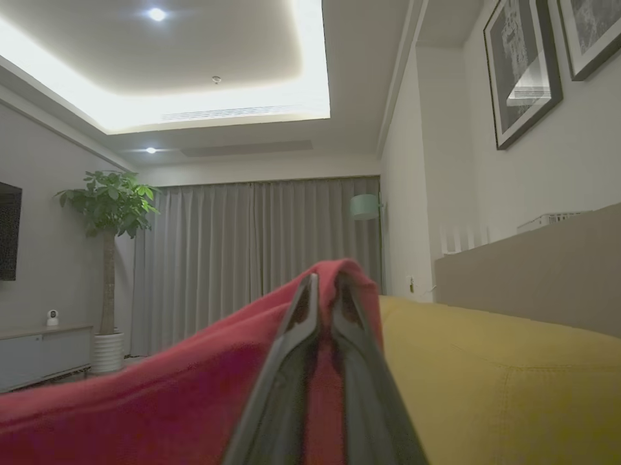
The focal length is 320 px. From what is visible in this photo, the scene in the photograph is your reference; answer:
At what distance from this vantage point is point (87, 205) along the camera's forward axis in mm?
3099

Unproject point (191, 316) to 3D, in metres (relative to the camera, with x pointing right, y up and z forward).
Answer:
(-1.415, -1.010, 3.790)

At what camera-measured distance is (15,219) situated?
8.082 feet

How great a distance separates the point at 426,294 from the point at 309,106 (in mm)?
2170

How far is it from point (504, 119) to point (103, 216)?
3366 mm

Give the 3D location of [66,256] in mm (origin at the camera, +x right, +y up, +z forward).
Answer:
(-2262, -227, 2998)

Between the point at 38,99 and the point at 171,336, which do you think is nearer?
the point at 38,99

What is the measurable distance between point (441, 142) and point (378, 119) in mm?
1487

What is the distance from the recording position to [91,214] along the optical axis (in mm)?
3112

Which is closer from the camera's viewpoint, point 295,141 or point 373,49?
point 373,49

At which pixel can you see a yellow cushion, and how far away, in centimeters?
[524, 374], 37.9 centimeters

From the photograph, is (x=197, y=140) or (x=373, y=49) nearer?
(x=373, y=49)

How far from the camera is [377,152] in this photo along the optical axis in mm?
3819

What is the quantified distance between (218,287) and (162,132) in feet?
5.866

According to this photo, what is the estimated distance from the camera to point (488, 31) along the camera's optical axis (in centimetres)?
152.4

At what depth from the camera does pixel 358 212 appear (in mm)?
3225

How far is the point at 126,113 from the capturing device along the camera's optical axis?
3.366 metres

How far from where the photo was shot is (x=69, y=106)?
9.637 feet
